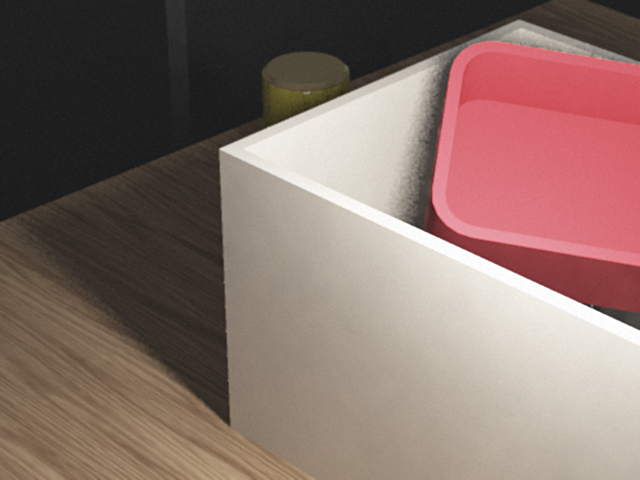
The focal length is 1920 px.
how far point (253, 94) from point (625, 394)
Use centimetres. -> Best guess: 232 centimetres.
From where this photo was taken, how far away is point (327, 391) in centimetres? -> Its depth is about 125 centimetres.
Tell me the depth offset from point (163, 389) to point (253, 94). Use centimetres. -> Point (253, 94) is 194 centimetres farther back.
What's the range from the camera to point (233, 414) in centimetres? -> Roughly 134 centimetres from the viewpoint.
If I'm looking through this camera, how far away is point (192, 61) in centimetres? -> 321 centimetres from the camera.
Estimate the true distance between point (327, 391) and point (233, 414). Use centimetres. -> About 11 centimetres, straight-line.
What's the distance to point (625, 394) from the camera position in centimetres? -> 105 centimetres or so.
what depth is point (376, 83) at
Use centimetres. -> It's about 133 centimetres away.
